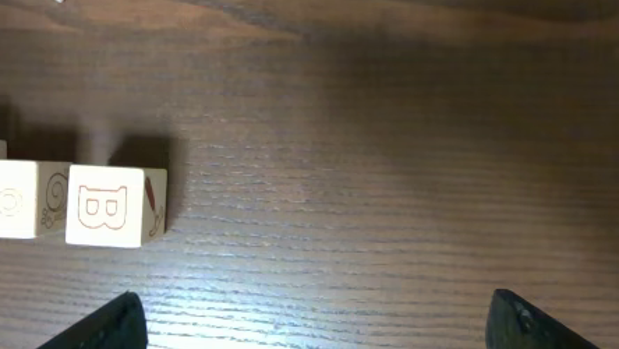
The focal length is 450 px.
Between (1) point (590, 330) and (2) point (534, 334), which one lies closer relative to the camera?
(2) point (534, 334)

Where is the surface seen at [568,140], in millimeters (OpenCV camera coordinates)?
(113, -15, 197)

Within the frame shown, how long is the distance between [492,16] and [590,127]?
0.213ft

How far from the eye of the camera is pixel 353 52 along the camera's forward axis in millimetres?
199

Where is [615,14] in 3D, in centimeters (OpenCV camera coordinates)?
(13.5, -7.0, 19.6)

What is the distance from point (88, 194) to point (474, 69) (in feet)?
0.55

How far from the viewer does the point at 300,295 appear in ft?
0.66

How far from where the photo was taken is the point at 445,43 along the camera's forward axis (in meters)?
0.20

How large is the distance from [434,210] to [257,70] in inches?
3.91

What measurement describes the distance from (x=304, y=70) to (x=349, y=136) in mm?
35

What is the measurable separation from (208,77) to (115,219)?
73 mm

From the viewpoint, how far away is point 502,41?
197 mm

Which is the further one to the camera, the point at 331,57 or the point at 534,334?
the point at 331,57

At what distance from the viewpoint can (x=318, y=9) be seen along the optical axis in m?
0.20

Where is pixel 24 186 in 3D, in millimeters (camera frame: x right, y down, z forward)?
(-111, 5, 174)

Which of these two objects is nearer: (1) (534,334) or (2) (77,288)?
(1) (534,334)

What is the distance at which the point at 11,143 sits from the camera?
0.20 metres

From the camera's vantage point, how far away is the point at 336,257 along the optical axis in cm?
20.0

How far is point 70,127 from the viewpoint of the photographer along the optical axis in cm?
20.3

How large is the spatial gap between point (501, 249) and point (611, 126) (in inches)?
2.84

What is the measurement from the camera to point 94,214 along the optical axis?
172 millimetres
